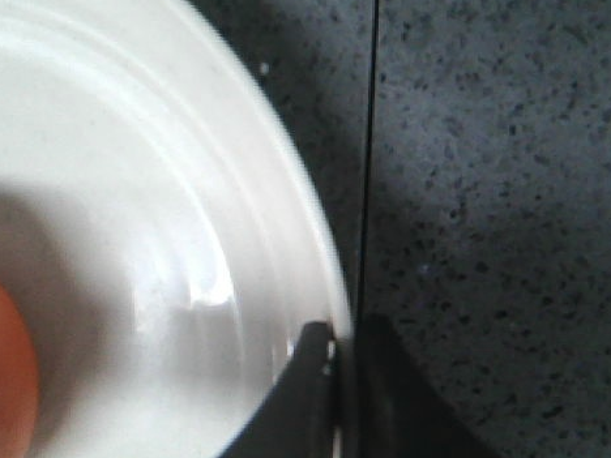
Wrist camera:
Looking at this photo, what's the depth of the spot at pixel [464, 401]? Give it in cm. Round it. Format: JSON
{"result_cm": 14}
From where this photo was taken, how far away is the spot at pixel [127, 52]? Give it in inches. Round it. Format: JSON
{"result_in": 5}
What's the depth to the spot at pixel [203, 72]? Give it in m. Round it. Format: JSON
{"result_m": 0.13}
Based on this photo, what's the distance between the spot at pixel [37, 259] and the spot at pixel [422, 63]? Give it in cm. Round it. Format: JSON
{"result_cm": 10}
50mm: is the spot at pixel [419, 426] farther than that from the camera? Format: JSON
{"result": true}
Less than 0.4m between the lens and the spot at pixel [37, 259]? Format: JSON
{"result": true}
